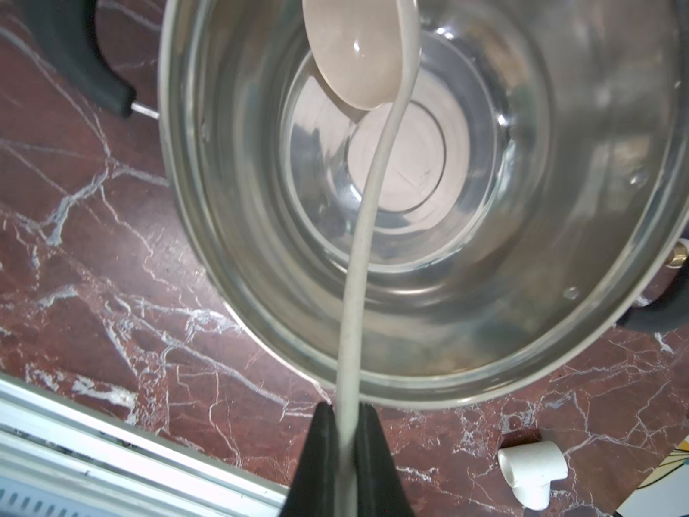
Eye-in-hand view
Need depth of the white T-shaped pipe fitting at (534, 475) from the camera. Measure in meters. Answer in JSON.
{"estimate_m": 0.317}
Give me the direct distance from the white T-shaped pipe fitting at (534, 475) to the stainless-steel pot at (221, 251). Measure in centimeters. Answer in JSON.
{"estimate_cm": 39.1}
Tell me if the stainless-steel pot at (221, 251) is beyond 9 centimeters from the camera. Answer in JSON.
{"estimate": true}
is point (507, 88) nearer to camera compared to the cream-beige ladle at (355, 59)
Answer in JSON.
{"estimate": false}
